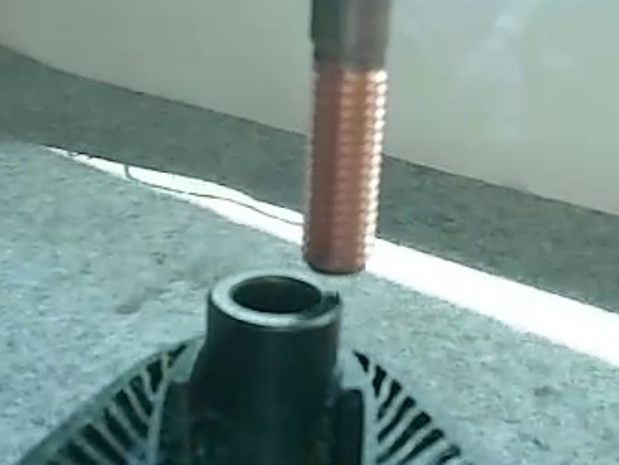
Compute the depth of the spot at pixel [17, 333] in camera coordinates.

approximately 0.375 m

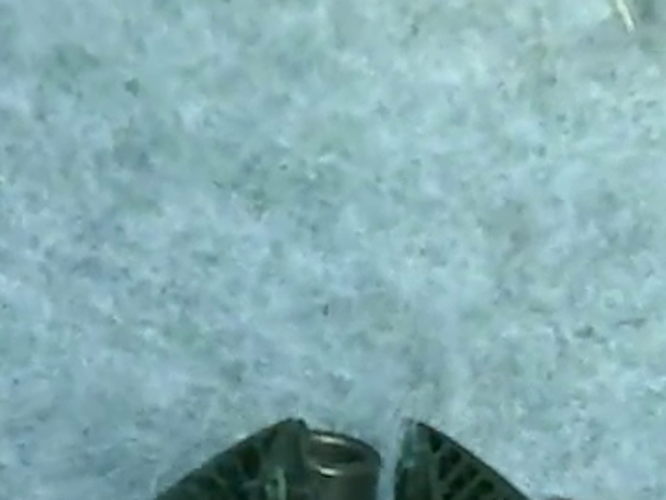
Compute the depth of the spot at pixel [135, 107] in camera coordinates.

approximately 0.142 m

